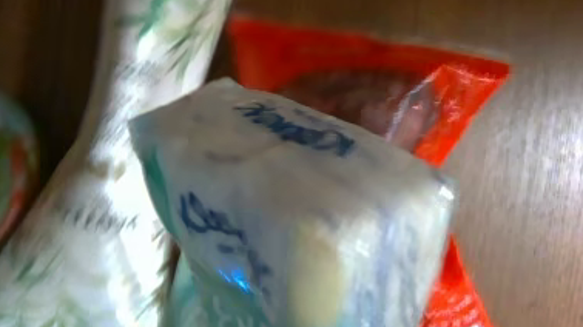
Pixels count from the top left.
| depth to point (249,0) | 22.0cm |
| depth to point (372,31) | 22.7cm |
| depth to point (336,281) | 6.8cm |
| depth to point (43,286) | 17.6cm |
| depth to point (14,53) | 21.0cm |
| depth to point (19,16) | 21.0cm |
